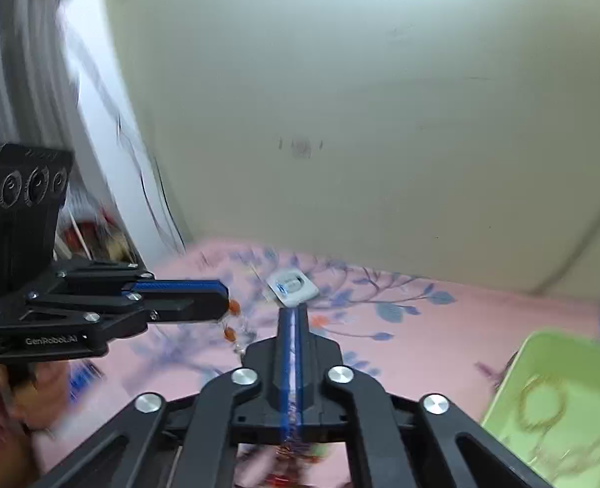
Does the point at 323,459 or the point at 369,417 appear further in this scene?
the point at 323,459

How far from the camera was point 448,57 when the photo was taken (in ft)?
0.79

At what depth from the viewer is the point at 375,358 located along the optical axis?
0.33m

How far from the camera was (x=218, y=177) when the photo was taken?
1.985 ft

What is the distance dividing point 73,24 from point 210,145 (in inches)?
24.90

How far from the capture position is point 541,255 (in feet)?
0.92

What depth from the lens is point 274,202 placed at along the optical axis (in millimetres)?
539

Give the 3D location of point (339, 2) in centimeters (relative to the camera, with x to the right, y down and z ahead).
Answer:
(4.8, -27.6, 26.7)

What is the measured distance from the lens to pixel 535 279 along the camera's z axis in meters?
0.30

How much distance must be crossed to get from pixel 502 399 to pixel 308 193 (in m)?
0.39

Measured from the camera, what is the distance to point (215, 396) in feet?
0.23

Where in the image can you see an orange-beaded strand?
(231, 319)

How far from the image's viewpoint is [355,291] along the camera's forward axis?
45.1 cm

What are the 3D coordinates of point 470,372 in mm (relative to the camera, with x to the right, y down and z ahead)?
(179, 135, 264)

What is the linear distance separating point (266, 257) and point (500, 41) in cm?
54.1

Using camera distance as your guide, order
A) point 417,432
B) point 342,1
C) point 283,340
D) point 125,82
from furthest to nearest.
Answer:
1. point 125,82
2. point 342,1
3. point 283,340
4. point 417,432

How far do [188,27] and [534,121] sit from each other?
1.781 feet

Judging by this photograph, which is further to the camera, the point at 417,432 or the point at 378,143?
the point at 378,143

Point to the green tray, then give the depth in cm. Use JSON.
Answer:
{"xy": [531, 374], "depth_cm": 20.5}
